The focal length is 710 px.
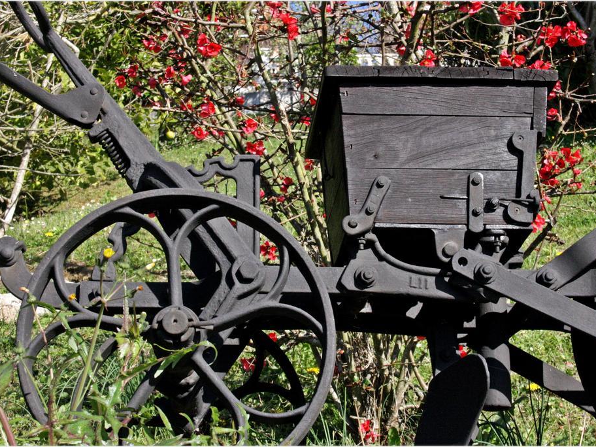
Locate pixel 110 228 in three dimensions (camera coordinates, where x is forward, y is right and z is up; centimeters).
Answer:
(701, -185, -5)

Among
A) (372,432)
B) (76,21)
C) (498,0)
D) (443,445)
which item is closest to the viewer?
(443,445)

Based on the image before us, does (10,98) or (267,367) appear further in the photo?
(10,98)

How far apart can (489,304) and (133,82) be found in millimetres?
2446

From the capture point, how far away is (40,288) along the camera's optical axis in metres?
2.08

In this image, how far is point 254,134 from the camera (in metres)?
3.74

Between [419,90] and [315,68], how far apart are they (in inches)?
74.5

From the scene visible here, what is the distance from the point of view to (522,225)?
2182 millimetres

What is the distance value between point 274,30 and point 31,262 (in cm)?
287

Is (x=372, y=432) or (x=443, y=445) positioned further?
(x=372, y=432)

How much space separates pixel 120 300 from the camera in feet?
7.17

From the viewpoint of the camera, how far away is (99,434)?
156cm

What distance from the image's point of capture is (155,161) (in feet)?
7.62

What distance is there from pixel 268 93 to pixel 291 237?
1715 mm

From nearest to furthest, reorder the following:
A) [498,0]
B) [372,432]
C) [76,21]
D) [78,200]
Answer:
[372,432], [498,0], [76,21], [78,200]

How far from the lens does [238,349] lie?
244 centimetres

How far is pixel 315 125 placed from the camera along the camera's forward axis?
275cm

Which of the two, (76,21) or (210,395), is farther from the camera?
(76,21)

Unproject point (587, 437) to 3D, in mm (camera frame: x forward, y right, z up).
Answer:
(3285, 1354, -1000)

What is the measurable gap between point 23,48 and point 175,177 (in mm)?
3825

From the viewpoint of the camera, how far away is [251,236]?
7.71ft

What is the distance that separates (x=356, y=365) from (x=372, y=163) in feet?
4.98

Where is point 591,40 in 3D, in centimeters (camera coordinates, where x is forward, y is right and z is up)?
(712, 298, 185)
